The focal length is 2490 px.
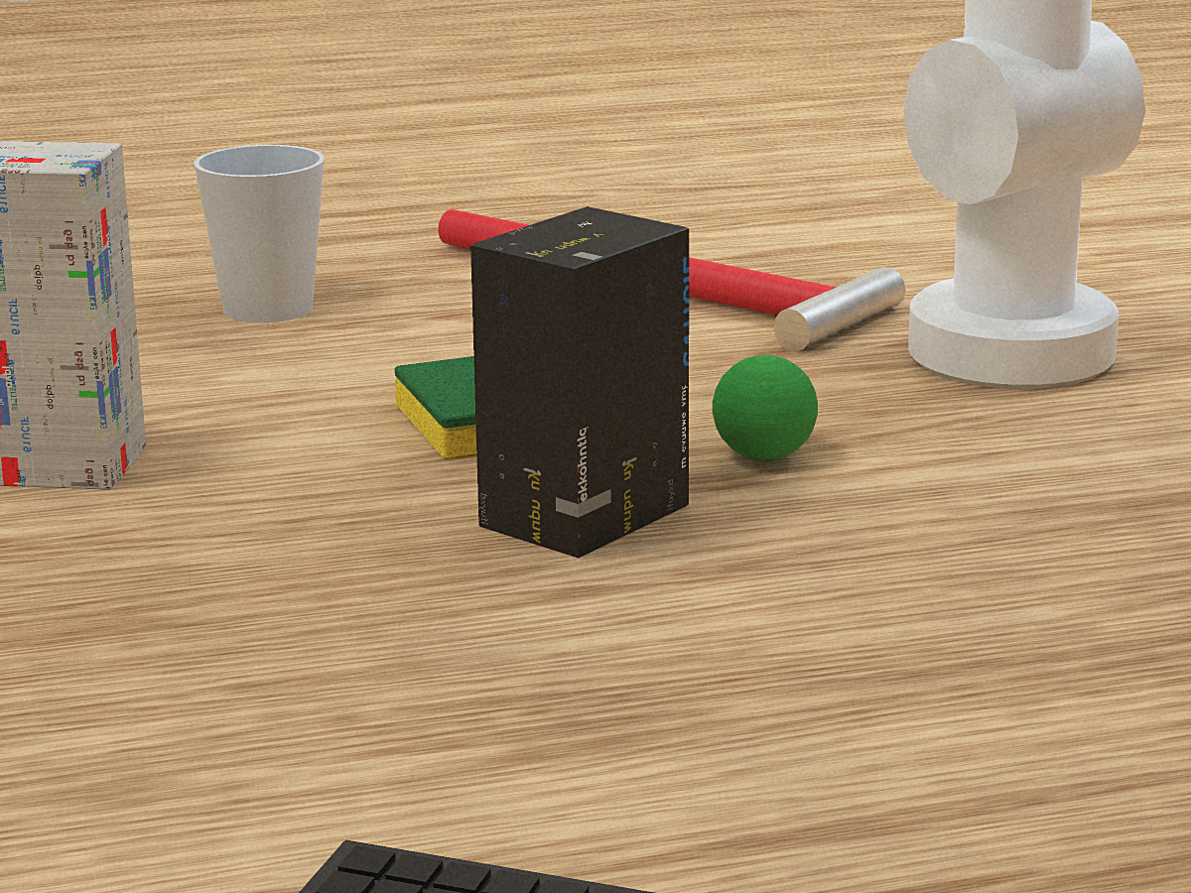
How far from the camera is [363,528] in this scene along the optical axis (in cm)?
125.9

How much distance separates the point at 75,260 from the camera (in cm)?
126.9

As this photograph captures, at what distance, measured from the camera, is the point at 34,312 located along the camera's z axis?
1281 mm

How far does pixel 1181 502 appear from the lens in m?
1.28

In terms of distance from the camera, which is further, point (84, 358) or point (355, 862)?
point (84, 358)

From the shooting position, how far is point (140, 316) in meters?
1.60

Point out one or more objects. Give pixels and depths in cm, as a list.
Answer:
- ball (764, 407): 130.9 cm
- box (581, 378): 119.0 cm

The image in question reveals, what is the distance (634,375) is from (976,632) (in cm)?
21.4

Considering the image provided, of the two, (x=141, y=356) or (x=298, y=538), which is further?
(x=141, y=356)

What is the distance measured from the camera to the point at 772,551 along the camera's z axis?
122.6 centimetres

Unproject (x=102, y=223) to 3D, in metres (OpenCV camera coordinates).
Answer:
(-0.254, -0.115, 1.282)

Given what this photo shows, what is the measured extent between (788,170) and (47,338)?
791 mm

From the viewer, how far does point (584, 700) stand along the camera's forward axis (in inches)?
42.34

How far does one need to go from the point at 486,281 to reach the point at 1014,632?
0.994ft

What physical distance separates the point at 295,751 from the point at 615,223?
34.1 cm

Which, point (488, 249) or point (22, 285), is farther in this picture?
point (22, 285)

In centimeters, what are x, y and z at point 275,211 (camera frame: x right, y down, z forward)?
(-19.9, -14.6, 154.7)

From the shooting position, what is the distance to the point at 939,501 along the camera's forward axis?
128.5cm
